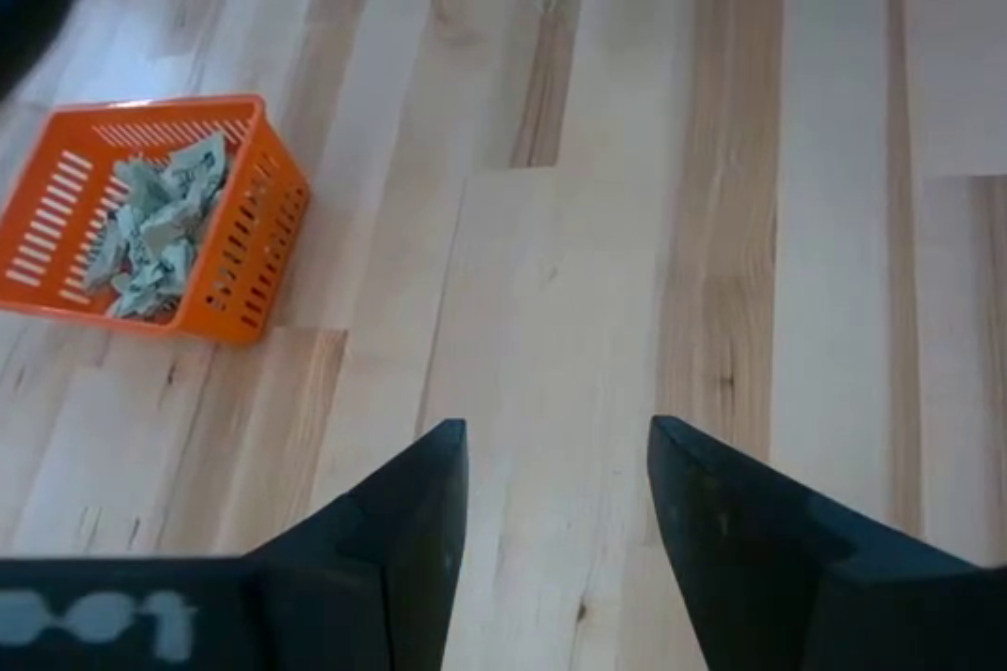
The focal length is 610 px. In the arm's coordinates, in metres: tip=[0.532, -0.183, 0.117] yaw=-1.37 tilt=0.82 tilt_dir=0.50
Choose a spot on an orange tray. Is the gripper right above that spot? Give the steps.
Orange tray: pixel (27, 278)
Spot straight below the gripper: (639, 524)
Offset right in the picture ~ -0.298 m
Offset up in the picture ~ 0.131 m
Picture right, in the arm's axes = (cos(yaw), sin(yaw)) = (cos(-1.37), sin(-1.37)) = (0.199, -0.980)
Picture up, in the arm's axes = (-sin(yaw), cos(yaw)) = (0.980, 0.199)
Move = offset right * picture right + offset up * picture up = -0.298 * (0.199, -0.980) + 0.131 * (0.980, 0.199) = (0.069, 0.318) m
New position = tip + move = (0.532, -0.183) + (0.069, 0.318) = (0.601, 0.135) m
Length of the move = sqrt(0.069**2 + 0.318**2) = 0.325 m
Lined up (within 0.02 m)? 0.325 >= 0.02, so no
